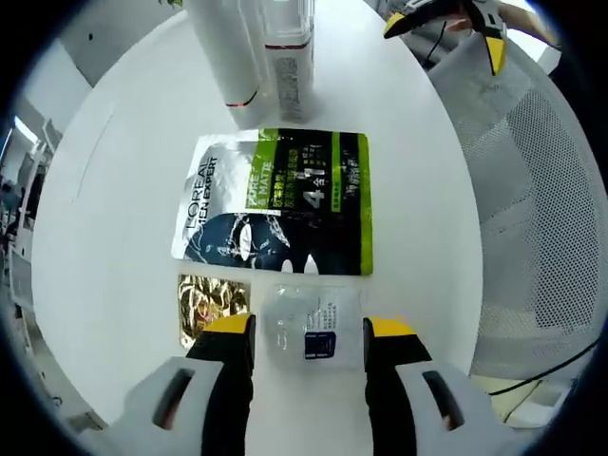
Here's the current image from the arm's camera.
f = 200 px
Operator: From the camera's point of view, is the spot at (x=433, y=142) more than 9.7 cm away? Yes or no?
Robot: yes
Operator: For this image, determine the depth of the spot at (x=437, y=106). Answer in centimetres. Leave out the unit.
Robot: 18.5
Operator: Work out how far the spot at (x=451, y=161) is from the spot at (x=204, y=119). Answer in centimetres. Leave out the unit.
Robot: 27.0
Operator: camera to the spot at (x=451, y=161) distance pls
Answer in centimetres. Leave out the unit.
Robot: 16.5
